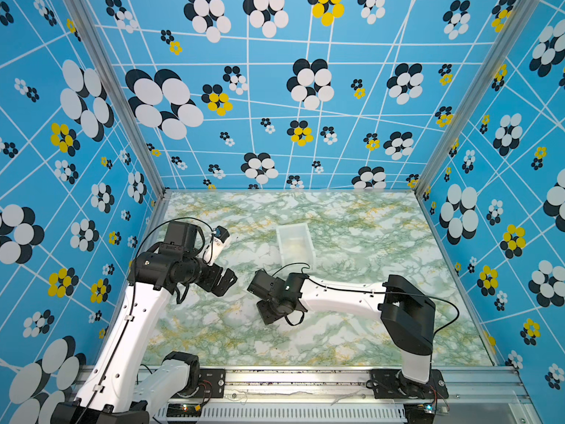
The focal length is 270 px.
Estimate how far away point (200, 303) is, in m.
0.905
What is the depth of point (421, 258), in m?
0.999
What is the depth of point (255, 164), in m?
1.165
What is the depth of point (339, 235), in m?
1.073
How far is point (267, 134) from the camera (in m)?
1.052
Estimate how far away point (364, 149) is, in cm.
110.6
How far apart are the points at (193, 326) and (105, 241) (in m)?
0.399
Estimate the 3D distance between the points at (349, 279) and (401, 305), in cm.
42.6
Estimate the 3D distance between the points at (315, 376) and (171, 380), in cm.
74.7
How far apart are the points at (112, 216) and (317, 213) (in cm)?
77.2
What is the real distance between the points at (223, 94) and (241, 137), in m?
0.181
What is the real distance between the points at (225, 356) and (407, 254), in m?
0.733
